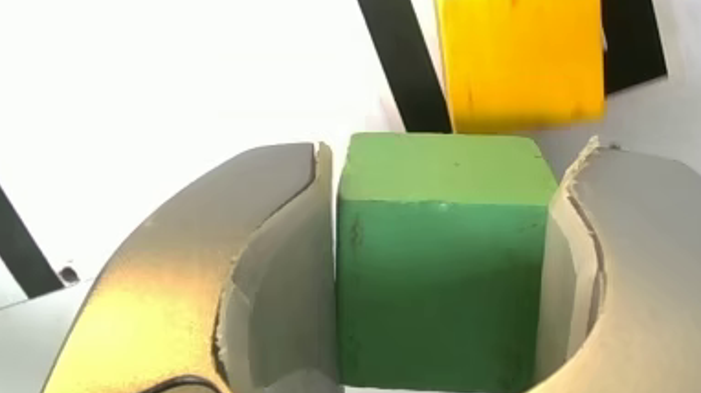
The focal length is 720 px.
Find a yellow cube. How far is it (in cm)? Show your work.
Pixel: (516, 21)
Edges: (443, 52), (600, 34)
Span in the image = sqrt((600 - 443)^2 + (52 - 34)^2) = 158 px
Actual span: about 4.0 cm
Depth = focal length * actual span / span in the image = 720 * 4.0 / 158 = 18.2 cm
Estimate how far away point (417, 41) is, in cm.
26.5
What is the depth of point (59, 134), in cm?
29.3
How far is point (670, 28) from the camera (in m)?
0.256
